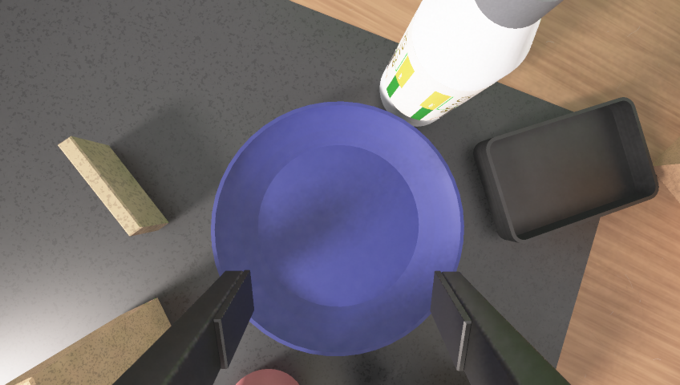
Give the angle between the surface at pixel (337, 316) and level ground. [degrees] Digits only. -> 28
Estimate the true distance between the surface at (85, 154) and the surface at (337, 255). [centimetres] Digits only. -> 14.9
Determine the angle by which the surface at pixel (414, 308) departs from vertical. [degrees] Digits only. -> 55
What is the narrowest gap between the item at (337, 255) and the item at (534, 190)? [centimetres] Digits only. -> 2.8
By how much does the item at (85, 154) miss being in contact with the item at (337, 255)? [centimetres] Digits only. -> 3.2
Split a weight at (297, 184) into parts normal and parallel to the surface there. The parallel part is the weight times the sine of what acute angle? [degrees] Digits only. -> 0
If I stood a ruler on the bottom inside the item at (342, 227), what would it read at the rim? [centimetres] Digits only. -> 1.4
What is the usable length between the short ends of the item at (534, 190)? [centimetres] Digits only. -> 10.6
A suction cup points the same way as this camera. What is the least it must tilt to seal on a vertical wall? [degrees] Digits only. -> 85
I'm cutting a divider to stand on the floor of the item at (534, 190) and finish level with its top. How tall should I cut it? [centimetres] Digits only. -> 1.2
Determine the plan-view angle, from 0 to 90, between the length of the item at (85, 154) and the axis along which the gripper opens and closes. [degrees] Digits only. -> 53
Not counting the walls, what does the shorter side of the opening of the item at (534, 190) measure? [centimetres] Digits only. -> 6.7
